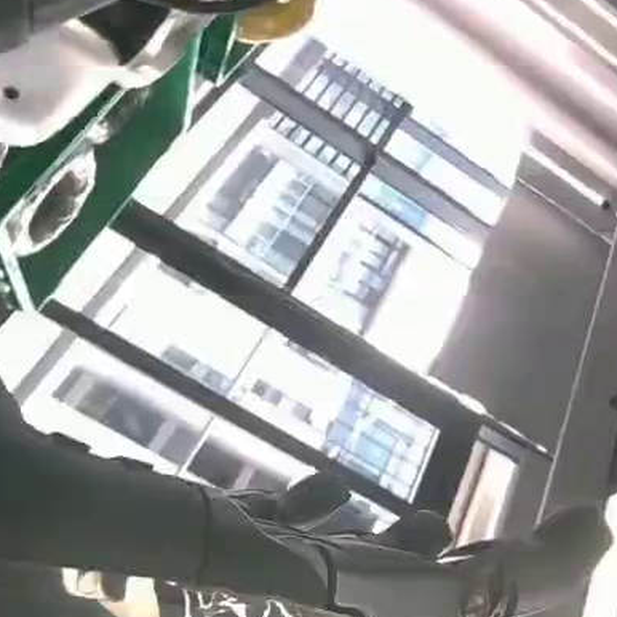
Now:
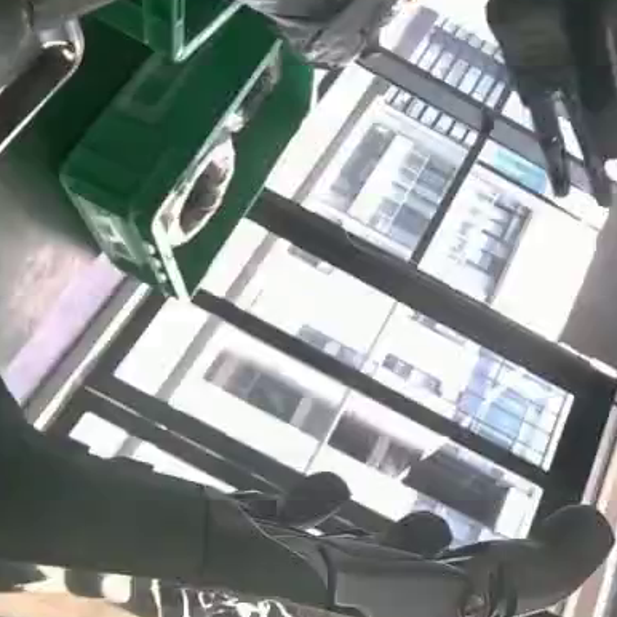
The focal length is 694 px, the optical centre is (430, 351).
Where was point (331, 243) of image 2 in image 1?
[203, 263]
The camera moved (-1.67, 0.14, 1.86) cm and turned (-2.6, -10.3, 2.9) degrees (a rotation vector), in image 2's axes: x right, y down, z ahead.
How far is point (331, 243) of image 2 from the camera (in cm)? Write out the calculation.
Match in image 1: (203, 263)
Lens distortion: small
Corrected for the turn = (203, 263) rotated by (2.6, 10.3, -2.9) degrees = (329, 243)
Parallax in x = 329 - 331 = -2 px, too small to triangulate
Estimated depth: about 336.2 cm
